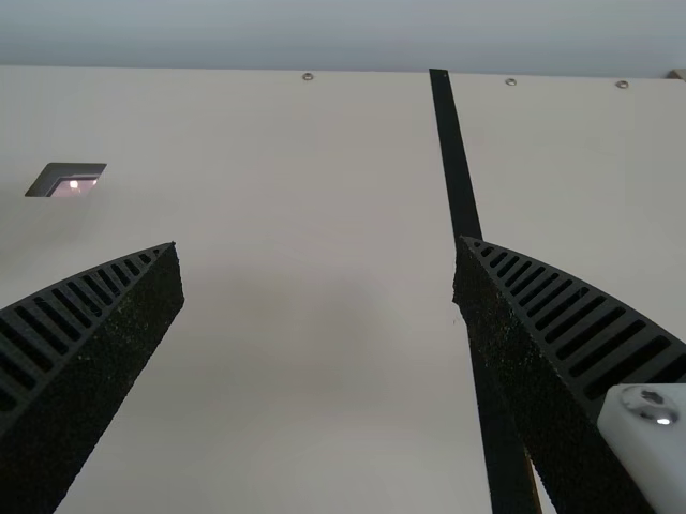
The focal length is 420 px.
From the viewpoint, the spot at pixel (560, 239) is farther than the spot at pixel (180, 343) by approximately 63mm.
The estimated depth of the spot at pixel (475, 440) from the camera is 261mm.
Seen from the camera, the spot at pixel (187, 20) lies at a depth of 560mm.
